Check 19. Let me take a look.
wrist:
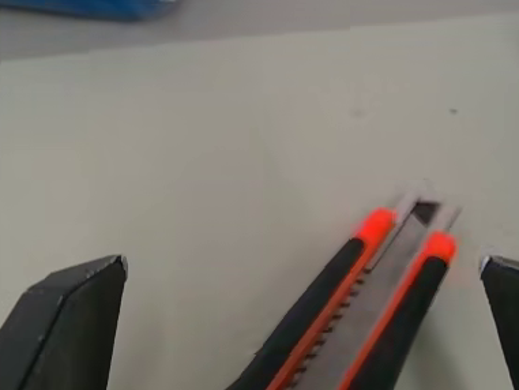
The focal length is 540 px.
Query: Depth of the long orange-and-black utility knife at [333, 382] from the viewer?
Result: 4.8 in.
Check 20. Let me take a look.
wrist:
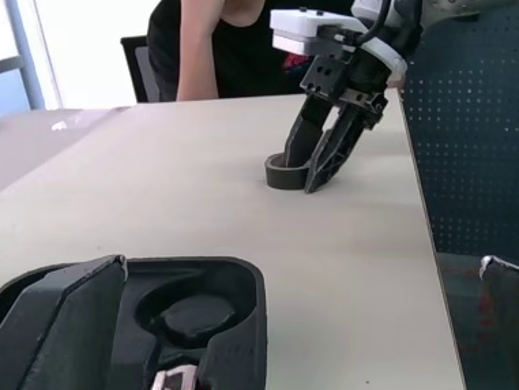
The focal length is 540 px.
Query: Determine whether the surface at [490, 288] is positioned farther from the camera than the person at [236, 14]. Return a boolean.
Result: False
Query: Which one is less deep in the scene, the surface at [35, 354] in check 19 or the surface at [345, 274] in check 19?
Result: The surface at [35, 354] in check 19.
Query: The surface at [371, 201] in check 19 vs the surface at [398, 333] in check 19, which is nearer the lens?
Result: The surface at [398, 333] in check 19.
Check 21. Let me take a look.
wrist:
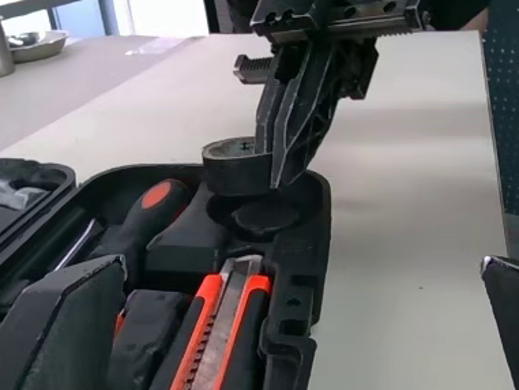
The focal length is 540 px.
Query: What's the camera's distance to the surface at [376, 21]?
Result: 9.4 in.
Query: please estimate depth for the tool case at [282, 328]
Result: 7.4 in.
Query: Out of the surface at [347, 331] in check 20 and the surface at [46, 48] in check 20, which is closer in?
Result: The surface at [347, 331] in check 20.
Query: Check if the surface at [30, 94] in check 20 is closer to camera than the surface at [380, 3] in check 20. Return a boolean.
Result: False
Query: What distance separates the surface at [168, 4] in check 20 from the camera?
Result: 38.5 in.
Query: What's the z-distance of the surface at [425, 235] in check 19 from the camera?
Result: 6.3 in.
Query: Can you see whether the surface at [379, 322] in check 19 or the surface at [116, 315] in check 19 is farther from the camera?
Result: The surface at [379, 322] in check 19.
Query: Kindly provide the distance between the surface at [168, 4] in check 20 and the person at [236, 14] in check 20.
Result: 5.2 in.
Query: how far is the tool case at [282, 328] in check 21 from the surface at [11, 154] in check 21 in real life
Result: 13.0 in.
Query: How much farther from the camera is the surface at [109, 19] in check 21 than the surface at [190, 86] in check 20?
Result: 20.1 in.
